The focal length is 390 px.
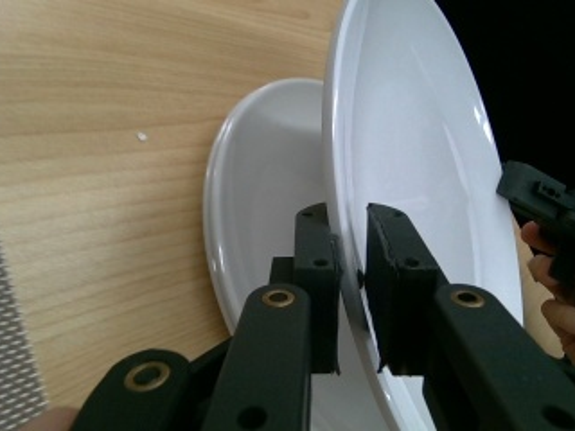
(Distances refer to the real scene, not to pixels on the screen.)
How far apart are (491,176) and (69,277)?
0.222 m

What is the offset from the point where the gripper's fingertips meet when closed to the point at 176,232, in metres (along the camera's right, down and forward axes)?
(-0.060, -0.001, 0.042)

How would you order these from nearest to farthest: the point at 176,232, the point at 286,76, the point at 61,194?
the point at 61,194 → the point at 176,232 → the point at 286,76

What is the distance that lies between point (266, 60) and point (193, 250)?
138 millimetres

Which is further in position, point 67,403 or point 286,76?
point 286,76

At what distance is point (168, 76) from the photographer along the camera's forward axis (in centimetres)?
18.2

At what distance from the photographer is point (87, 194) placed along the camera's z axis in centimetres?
13.8

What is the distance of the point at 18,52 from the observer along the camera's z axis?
0.142m

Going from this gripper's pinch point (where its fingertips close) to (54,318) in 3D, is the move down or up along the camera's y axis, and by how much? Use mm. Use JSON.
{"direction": "down", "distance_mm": 23}

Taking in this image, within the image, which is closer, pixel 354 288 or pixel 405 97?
pixel 354 288

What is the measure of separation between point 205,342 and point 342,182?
3.35 inches

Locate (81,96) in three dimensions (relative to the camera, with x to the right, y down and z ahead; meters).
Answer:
(-0.077, -0.045, 0.151)

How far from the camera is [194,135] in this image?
17.9 cm

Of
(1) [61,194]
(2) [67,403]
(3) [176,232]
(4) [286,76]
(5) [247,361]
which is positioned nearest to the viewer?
(5) [247,361]

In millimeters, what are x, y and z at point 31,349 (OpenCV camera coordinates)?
(-70, 37, 112)

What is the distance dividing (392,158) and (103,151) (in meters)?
0.118

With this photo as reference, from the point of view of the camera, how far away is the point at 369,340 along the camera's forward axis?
0.089m

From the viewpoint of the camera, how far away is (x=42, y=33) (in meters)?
0.150

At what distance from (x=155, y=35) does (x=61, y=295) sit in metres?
0.127

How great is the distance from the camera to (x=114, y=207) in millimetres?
142

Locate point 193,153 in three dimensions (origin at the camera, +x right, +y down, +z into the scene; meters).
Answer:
(-0.041, -0.027, 0.174)

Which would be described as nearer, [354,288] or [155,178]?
[354,288]

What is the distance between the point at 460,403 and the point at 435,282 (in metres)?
0.021

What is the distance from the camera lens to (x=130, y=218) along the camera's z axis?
0.145 m

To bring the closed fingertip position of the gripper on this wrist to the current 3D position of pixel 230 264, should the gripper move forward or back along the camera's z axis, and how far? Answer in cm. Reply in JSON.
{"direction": "forward", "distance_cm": 4.3}

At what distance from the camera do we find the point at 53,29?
0.154 m

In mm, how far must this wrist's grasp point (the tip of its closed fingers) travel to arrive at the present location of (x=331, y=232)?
18
